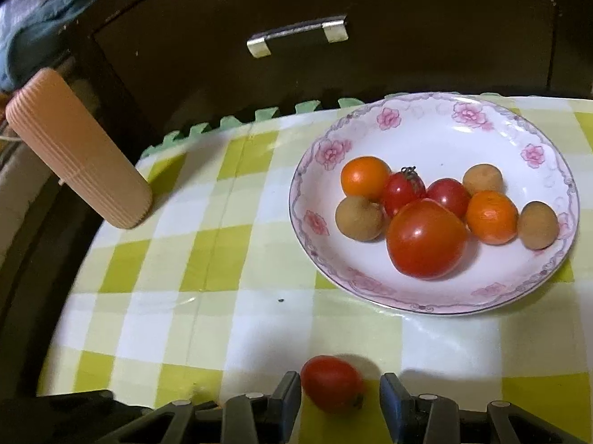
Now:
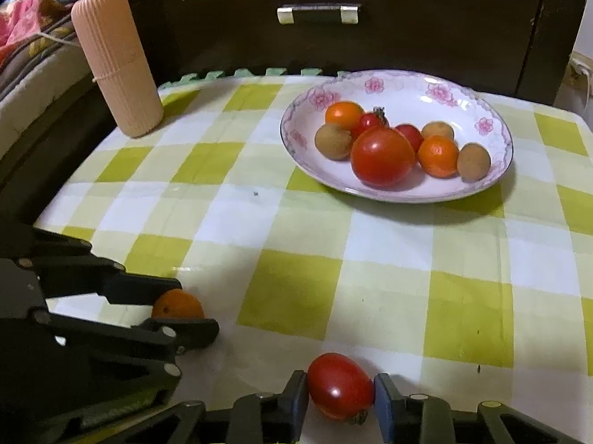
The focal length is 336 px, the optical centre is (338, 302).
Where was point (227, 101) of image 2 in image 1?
[220, 165]
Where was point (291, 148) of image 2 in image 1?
[309, 247]
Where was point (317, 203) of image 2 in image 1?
[356, 306]
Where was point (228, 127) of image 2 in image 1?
[228, 203]
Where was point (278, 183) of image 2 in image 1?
[303, 281]
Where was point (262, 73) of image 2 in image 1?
[252, 119]
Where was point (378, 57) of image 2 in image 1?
[381, 74]
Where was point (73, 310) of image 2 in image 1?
out of view
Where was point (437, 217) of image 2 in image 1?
hidden
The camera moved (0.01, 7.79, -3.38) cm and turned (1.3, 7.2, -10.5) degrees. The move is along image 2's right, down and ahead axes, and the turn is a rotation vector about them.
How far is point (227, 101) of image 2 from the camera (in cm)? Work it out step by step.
Same point in image 1: (220, 165)
Lens distortion: too large to triangulate
Depth ≈ 31.1 cm
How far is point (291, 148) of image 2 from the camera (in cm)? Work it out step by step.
Same point in image 1: (309, 247)
Lens distortion: too large to triangulate
Depth ≈ 22.0 cm
